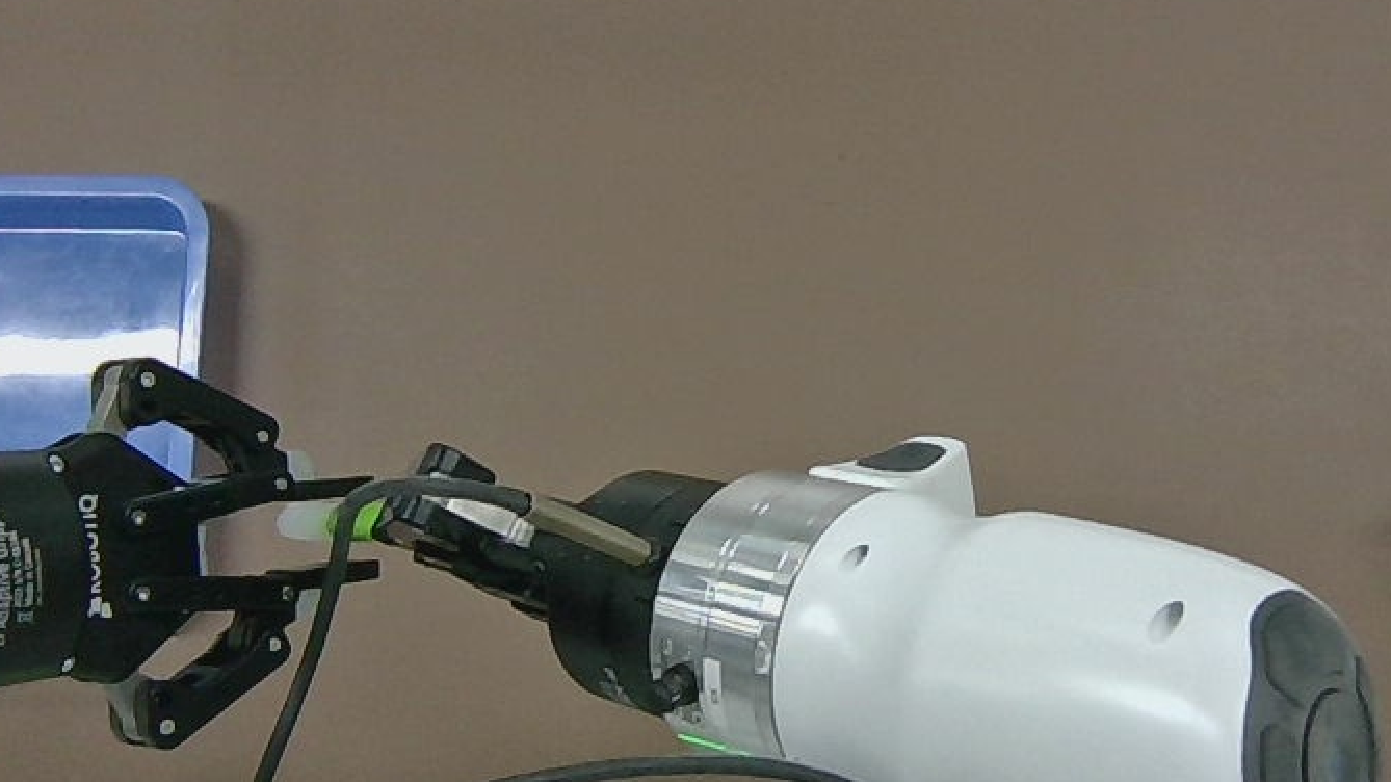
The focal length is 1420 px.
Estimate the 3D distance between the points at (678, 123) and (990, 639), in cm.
64.6
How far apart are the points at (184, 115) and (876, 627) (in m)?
0.73
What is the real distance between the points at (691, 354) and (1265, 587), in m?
0.60
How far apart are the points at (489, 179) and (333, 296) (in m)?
0.12
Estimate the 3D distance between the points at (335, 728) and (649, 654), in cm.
51.5
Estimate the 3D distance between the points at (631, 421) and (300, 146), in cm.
27.3
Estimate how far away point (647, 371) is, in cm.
88.7
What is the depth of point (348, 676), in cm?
85.5
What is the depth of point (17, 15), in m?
0.92
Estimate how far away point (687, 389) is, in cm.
88.8
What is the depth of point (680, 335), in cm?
88.9
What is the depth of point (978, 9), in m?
0.93
